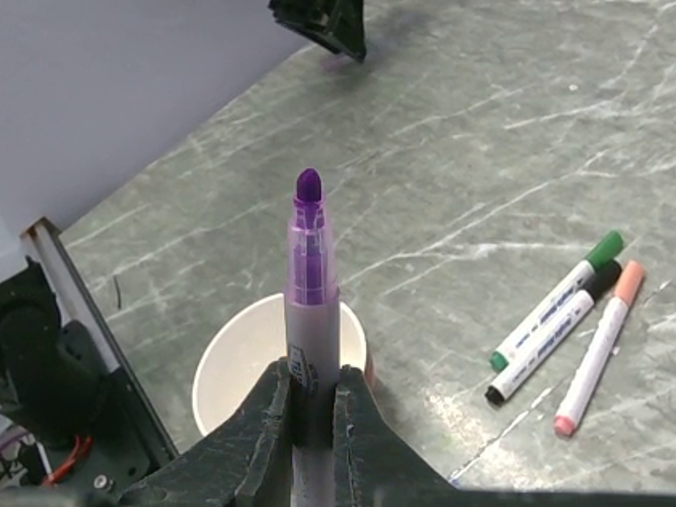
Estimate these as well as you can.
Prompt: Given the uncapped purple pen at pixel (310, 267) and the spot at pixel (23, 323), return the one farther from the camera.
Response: spot at pixel (23, 323)

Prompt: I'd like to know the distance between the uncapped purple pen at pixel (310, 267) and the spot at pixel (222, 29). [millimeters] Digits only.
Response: 667

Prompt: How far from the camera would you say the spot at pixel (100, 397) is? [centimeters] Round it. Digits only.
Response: 47

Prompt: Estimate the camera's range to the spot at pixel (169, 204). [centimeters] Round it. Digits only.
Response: 65

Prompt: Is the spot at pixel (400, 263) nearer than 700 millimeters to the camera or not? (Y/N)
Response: Y

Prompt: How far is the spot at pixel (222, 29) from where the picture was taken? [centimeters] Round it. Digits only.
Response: 72

